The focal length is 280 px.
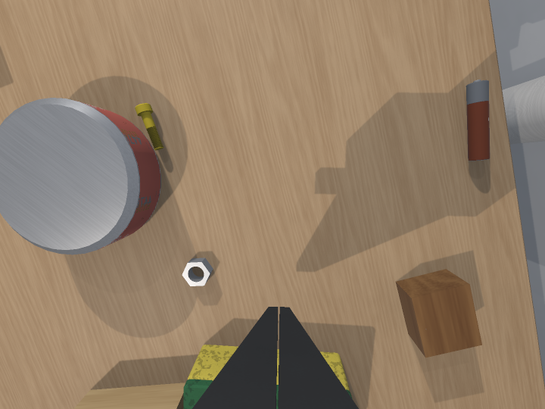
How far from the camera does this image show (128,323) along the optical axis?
0.641 ft

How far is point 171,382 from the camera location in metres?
0.201

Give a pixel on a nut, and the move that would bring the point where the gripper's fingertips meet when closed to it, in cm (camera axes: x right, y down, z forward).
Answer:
(196, 279), offset (-5.4, -1.2, 2.4)

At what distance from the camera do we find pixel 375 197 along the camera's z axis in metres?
0.175

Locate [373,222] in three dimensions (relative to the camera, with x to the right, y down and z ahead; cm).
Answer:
(6.5, 1.1, 17.8)

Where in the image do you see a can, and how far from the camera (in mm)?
[75,176], 146 mm

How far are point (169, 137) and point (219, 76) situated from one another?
4.9 cm

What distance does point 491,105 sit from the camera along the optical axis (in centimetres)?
16.5

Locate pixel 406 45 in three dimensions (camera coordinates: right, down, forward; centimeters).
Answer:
(7.9, -9.3, 16.2)

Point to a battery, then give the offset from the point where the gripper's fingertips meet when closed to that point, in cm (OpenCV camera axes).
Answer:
(478, 120), offset (11.3, -10.9, -0.2)

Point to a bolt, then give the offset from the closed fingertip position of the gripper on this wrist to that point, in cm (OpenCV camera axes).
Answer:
[149, 124], offset (-7.8, -10.9, 0.8)

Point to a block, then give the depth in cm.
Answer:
[439,313], 16.0 cm

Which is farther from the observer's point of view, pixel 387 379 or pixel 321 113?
pixel 387 379

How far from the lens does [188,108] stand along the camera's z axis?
0.566ft

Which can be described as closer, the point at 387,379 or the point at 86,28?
the point at 86,28

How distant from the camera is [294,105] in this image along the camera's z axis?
0.556 feet

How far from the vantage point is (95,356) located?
200mm

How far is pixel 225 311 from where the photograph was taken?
7.52 inches

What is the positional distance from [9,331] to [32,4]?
220mm

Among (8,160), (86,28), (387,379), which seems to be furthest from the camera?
(387,379)

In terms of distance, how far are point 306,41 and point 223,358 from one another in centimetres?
20.4

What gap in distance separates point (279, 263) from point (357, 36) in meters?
0.147
